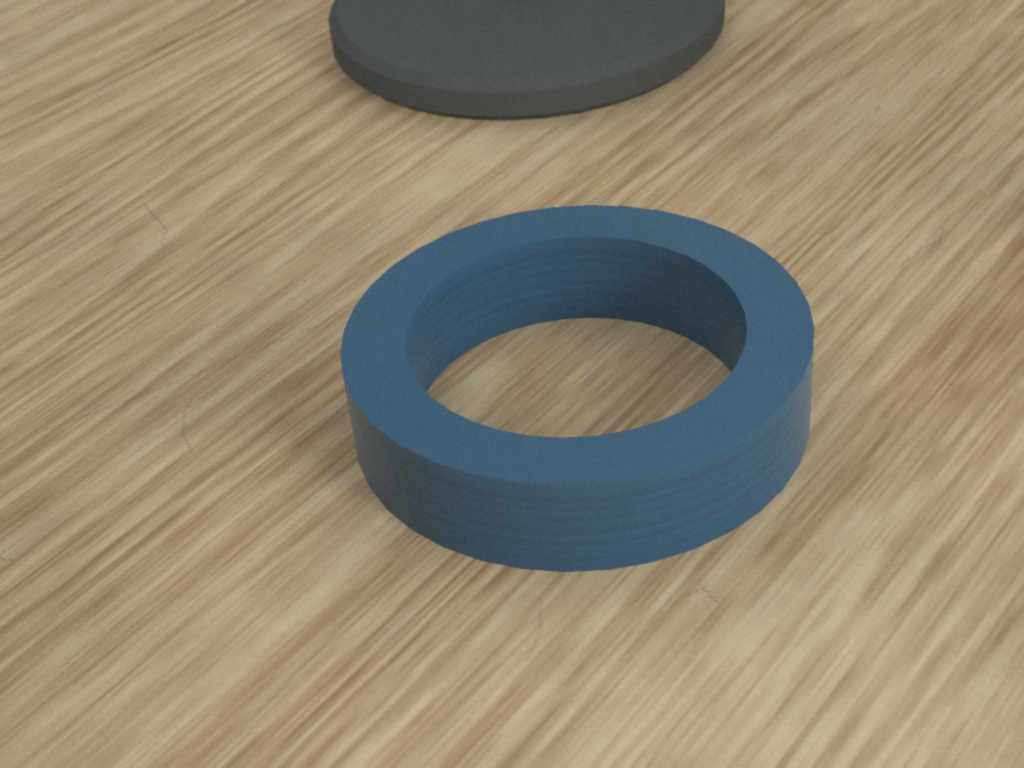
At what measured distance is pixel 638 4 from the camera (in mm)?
515

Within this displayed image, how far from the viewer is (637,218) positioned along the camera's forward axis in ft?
1.295

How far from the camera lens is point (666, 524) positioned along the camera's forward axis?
1.079ft

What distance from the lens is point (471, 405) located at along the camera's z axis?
380 millimetres

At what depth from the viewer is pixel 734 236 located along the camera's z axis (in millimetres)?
385

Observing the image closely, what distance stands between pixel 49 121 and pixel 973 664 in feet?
1.117

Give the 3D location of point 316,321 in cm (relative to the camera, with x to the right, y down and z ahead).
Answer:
(-5.0, -1.6, 41.3)

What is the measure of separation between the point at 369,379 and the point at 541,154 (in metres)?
0.143

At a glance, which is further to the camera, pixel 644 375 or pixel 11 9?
pixel 11 9

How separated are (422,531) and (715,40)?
23.5cm

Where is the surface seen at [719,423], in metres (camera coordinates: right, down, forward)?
(0.042, 0.008, 0.330)

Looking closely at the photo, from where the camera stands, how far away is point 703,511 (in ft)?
1.087

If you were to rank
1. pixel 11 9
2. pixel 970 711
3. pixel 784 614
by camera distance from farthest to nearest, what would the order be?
pixel 11 9
pixel 784 614
pixel 970 711

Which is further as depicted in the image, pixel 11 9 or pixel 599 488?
pixel 11 9

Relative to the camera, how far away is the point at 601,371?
1.269ft

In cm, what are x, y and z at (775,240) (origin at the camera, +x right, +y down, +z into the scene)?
(6.9, -3.8, 42.6)

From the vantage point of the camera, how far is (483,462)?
326 mm

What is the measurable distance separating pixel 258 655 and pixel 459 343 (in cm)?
10.3

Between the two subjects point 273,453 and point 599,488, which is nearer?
point 599,488

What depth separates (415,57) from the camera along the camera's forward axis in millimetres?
497

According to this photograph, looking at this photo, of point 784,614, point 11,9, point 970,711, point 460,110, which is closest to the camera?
point 970,711

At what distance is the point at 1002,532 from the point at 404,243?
0.595 feet

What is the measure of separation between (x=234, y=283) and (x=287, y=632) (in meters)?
0.132
